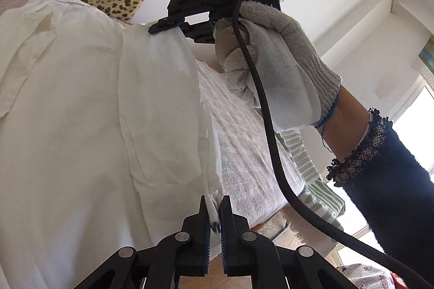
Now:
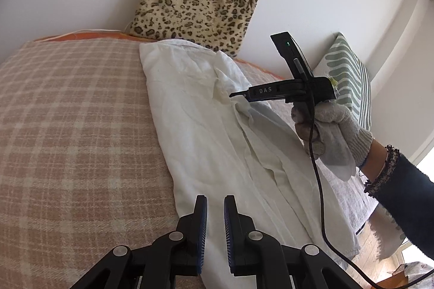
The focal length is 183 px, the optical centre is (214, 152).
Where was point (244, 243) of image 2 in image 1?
on the gripper
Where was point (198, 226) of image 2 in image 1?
on the gripper
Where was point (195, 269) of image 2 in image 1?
on the gripper
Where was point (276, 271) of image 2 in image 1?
on the gripper
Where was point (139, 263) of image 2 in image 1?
on the gripper
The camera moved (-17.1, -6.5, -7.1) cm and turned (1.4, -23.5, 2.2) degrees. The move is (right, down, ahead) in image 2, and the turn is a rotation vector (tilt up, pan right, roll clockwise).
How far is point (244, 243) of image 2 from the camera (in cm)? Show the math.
Same point in image 1: it moves with the camera, so can't triangulate
Depth by eye ≈ 7.3 cm
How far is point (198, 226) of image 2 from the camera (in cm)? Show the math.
Same point in image 1: it moves with the camera, so can't triangulate
Depth by eye ≈ 8.5 cm
